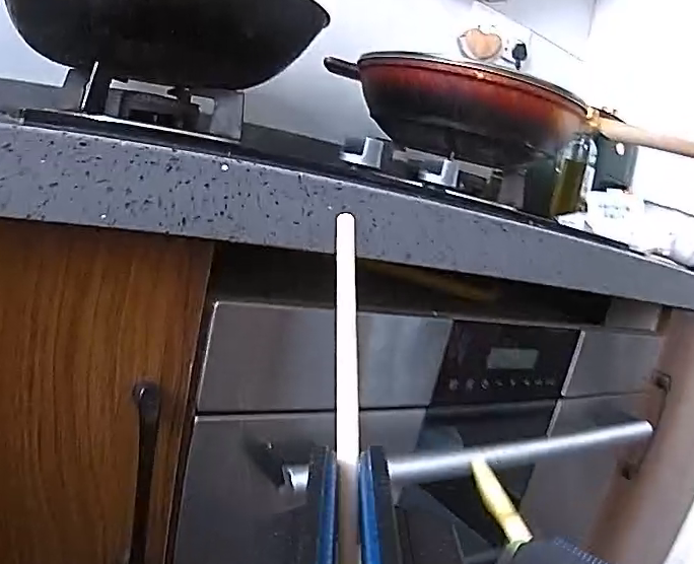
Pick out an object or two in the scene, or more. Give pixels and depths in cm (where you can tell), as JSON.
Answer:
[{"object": "red pan", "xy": [473, 98], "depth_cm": 71.3}, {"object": "pale wooden chopstick", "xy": [347, 343]}, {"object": "black wok", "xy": [157, 7], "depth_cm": 46.4}]

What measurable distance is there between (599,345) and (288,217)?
1.389ft

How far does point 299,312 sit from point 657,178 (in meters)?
1.04

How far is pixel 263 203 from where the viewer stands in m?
0.33

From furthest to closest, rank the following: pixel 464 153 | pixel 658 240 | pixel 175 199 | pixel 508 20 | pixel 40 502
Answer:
pixel 508 20, pixel 658 240, pixel 464 153, pixel 40 502, pixel 175 199

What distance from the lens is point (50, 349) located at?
1.033 ft

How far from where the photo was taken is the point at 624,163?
1.16 m

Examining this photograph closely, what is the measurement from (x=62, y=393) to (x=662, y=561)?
1179 mm

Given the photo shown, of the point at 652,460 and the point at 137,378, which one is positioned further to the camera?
the point at 652,460

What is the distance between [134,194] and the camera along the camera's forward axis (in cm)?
29.3

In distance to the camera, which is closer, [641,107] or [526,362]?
[526,362]

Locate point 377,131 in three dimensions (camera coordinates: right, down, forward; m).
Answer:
(0.054, -0.263, 1.068)

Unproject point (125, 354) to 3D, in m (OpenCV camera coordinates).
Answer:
(-0.127, 0.041, 0.341)

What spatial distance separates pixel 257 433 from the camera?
16.11 inches

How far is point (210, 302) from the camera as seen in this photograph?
1.206 ft

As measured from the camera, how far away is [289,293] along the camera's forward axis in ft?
1.34

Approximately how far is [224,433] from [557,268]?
0.30 m

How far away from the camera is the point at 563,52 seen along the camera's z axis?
50.32 inches
